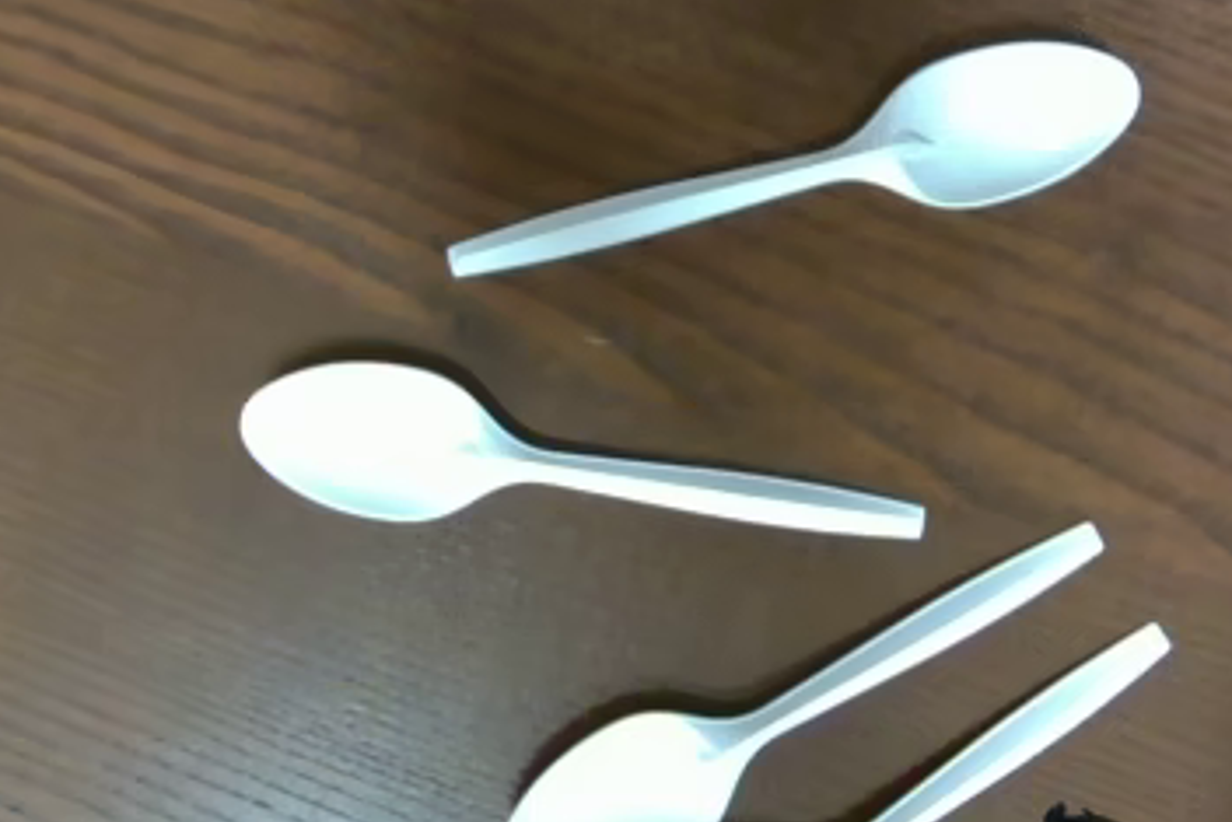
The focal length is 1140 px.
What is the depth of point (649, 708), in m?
0.285
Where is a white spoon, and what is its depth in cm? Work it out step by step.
Pixel: (383, 442)
Endpoints: (241, 423), (922, 508)
Size in the image = √((922 − 241)² + (508 − 423)²) = 686 px
True size ≈ 17.0 cm
Distance = focal length × true size ÷ size in the image = 1140 × 17.0 ÷ 686 = 28.3 cm
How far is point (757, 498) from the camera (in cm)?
28.4
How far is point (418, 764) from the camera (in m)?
0.286
